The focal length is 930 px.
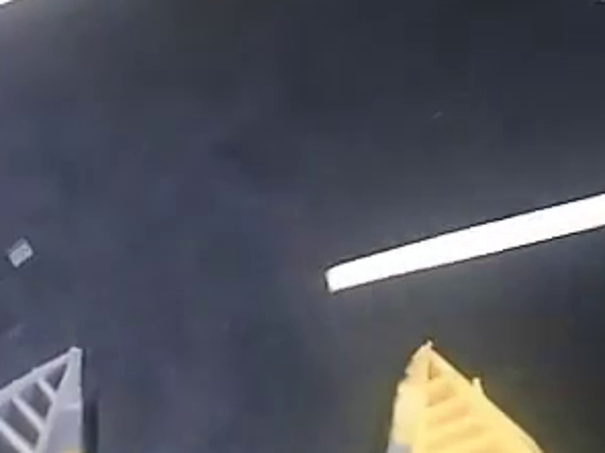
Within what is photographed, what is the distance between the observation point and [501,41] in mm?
186

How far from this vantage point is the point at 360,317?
19.6 centimetres

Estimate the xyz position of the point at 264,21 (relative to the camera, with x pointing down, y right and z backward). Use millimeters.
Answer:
(-40, -7, -184)

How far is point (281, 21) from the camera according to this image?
0.604 ft

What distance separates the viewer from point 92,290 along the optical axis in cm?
19.2

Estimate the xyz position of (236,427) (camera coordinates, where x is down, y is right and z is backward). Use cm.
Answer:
(4.3, -1.4, -19.9)

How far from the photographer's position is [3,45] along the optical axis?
0.183 meters

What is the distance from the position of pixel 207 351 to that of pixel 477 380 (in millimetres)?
56

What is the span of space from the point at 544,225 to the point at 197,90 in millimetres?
74

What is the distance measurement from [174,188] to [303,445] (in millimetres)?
62

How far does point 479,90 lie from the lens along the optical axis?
0.188 metres

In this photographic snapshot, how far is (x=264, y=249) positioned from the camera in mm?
192

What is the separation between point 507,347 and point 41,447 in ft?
0.388

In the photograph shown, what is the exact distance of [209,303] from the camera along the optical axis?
19.4cm

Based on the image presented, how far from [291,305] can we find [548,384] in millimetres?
55

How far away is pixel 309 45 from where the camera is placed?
0.607ft

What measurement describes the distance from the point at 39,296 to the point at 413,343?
0.079m

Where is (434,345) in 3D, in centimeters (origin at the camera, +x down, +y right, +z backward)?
(2.5, 2.7, -19.8)
